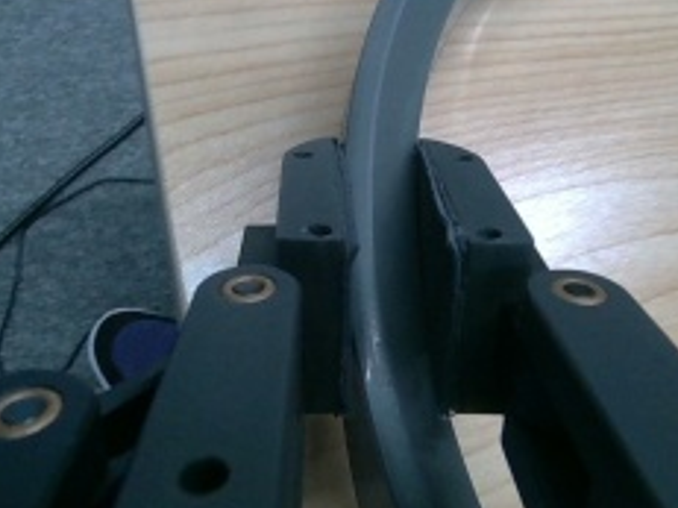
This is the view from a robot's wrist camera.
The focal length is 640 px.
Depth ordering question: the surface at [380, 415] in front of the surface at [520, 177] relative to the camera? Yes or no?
Yes
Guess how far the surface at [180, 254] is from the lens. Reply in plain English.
It's 11.8 centimeters away.
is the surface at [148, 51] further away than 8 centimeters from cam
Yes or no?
Yes
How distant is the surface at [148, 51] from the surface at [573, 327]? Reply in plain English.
Estimated: 10.3 centimeters.
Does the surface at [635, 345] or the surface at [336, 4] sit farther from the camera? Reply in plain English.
I think the surface at [336, 4].
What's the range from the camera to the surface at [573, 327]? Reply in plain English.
7.1 centimeters or so.
